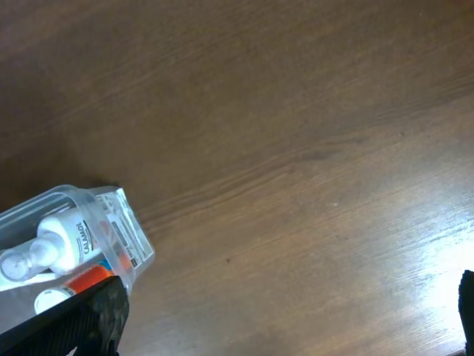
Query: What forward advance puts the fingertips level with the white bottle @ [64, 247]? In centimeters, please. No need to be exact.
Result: The fingertips would draw even with the white bottle @ [64, 247] after a forward move of 18 centimeters.
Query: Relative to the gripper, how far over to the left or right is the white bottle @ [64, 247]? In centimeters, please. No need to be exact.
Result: Measured left/right from the fingertips, the white bottle @ [64, 247] sits 21 centimeters to the left.
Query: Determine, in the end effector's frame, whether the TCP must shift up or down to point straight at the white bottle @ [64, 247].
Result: In the gripper's own frame, pointing straight at the white bottle @ [64, 247] requires the gripper to move down.
